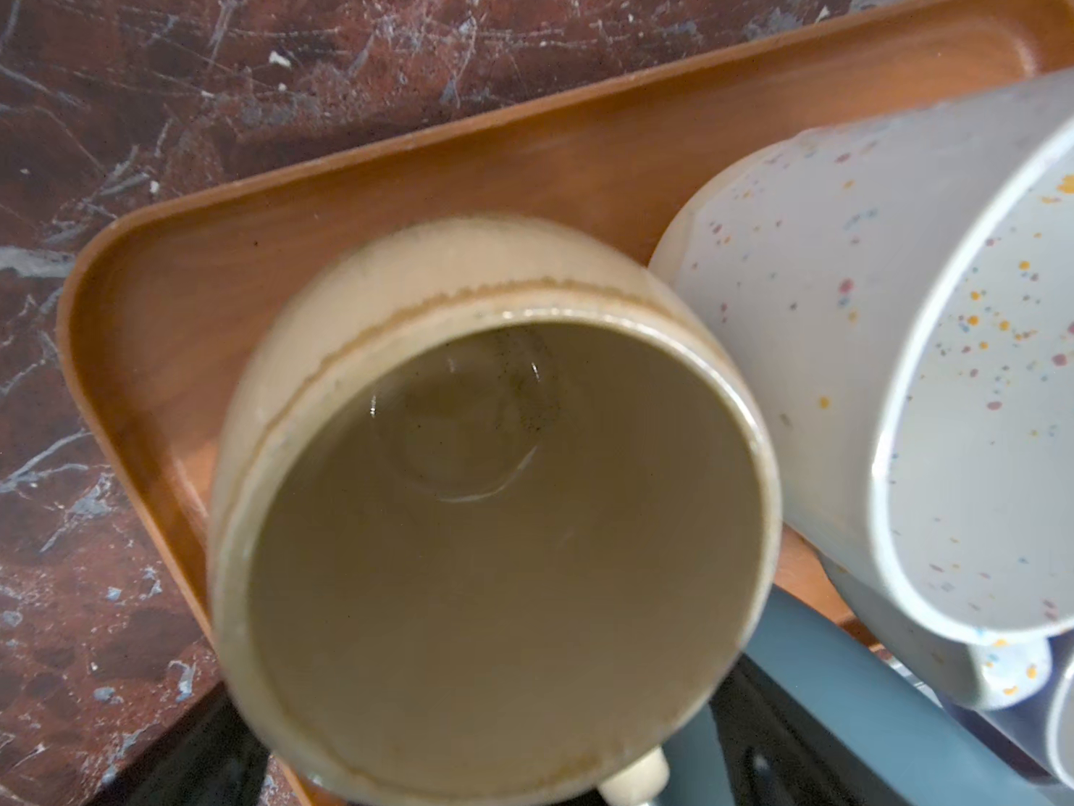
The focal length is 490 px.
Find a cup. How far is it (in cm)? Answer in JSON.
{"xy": [934, 272], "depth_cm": 6.3}
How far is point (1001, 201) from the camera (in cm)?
6.1
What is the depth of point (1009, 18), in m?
0.15
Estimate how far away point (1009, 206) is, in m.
0.06
